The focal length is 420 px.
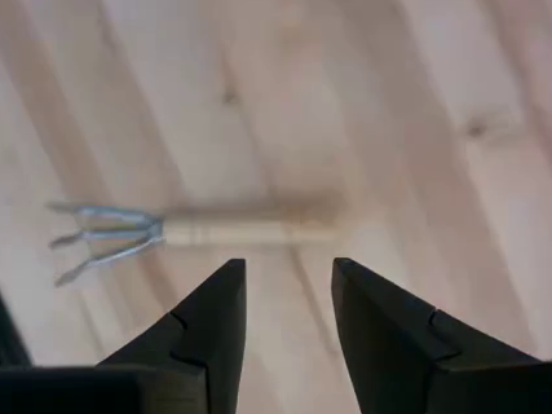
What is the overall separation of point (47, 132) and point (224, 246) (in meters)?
0.119

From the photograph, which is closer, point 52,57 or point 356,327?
point 356,327

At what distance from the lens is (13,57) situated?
22.8 cm

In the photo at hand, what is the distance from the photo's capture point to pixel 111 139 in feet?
0.742

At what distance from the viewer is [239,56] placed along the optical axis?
210 mm

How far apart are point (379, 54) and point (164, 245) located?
0.481ft

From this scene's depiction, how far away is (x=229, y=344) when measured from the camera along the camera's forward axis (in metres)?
0.075

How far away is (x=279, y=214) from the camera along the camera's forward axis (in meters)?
0.218

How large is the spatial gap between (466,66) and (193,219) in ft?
0.499

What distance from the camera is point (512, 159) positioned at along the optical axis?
199mm

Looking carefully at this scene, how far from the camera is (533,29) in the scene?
0.190m

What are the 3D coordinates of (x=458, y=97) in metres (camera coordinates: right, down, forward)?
(0.084, -0.051, 0.198)

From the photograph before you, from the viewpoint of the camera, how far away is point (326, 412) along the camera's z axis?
0.756ft

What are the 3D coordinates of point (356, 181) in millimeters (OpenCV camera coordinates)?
(39, -12, 211)

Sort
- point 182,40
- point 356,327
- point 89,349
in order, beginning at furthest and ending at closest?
point 89,349 > point 182,40 > point 356,327

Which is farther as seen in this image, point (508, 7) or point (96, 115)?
point (96, 115)

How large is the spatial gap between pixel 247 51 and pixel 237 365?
0.164 meters

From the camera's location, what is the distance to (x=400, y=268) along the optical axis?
0.213 metres

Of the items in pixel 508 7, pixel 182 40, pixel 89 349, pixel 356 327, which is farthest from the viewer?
pixel 89 349

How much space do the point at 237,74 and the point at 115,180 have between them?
0.088 metres

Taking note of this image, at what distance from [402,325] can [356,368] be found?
2.5cm

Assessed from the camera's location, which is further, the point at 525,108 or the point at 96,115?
the point at 96,115

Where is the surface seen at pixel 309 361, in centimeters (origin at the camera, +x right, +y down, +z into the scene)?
(1.8, 8.3, 22.8)
